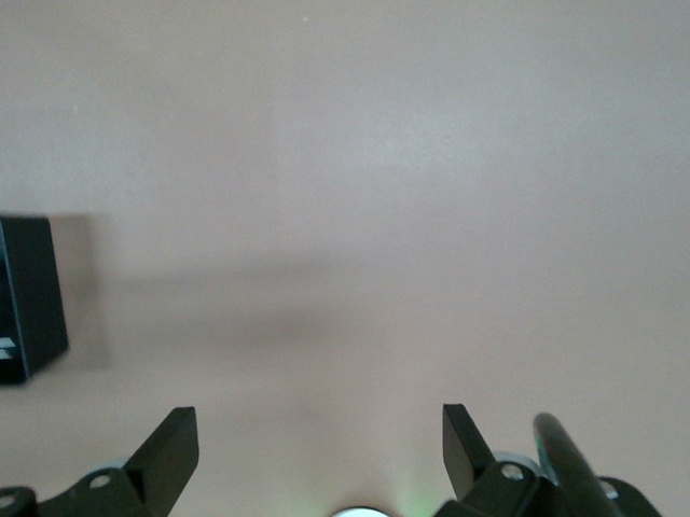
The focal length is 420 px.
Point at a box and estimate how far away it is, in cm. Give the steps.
Position in the image: (26, 296)
Edge pixels: (34, 217), (34, 374)
Span in the image = 374 - 217 = 157 px
Real span ≈ 22.6 cm
Depth = focal length * real span / span in the image = 420 * 22.6 / 157 = 60.5 cm
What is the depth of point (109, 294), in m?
0.661
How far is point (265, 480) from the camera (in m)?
0.716
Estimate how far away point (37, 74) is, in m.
0.606
